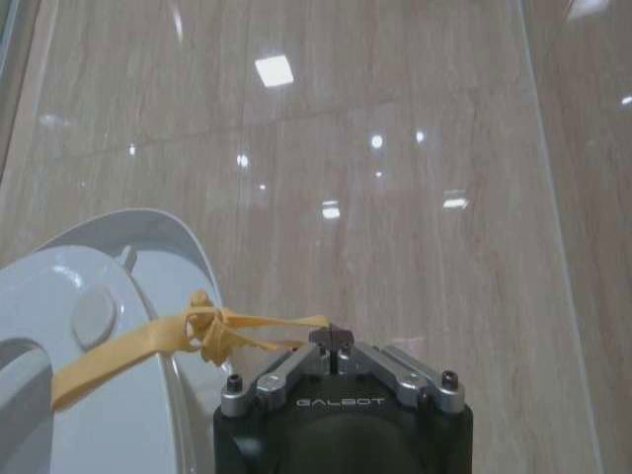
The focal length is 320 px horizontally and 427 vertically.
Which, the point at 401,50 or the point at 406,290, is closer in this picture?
the point at 406,290

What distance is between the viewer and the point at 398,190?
1.800 ft

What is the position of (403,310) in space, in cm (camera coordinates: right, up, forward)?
(13.2, -7.7, 50.0)

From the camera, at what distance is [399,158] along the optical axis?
561mm

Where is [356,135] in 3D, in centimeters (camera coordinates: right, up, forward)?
(7.0, 15.1, 58.8)

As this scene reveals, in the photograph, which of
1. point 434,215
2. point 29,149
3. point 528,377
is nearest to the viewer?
point 528,377

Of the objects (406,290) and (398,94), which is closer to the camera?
(406,290)

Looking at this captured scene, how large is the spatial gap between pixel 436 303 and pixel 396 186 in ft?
0.535

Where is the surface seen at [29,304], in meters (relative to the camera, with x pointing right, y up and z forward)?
(-0.233, -0.036, 0.253)

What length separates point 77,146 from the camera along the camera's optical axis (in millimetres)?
740

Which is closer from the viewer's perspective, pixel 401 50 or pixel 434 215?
pixel 434 215

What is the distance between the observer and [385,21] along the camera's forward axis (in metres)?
0.643

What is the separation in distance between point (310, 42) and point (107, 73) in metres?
0.522

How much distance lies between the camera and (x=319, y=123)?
0.612 m

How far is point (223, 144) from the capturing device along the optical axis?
0.645 m

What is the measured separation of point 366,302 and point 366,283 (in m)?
0.023

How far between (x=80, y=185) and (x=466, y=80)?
2.704 ft

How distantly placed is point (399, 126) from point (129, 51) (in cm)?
68.1

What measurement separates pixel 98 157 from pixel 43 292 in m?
0.562

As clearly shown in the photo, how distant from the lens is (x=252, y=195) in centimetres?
60.4

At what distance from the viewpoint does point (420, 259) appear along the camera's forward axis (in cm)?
51.4

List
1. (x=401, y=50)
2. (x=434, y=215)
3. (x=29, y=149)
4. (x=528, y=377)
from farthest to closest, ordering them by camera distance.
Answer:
(x=29, y=149) → (x=401, y=50) → (x=434, y=215) → (x=528, y=377)

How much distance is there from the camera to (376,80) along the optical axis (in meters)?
0.610
